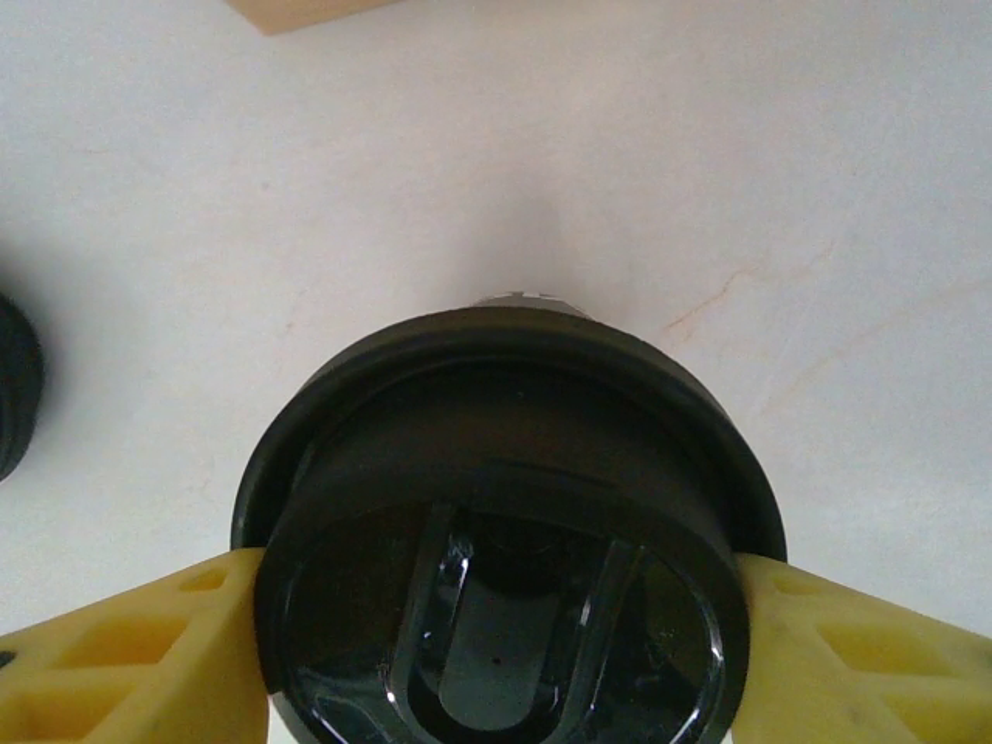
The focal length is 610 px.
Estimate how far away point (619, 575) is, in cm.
7.4
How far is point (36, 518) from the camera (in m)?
0.232
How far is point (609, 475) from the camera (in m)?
0.070
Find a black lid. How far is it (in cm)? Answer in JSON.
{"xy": [504, 504], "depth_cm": 6.9}
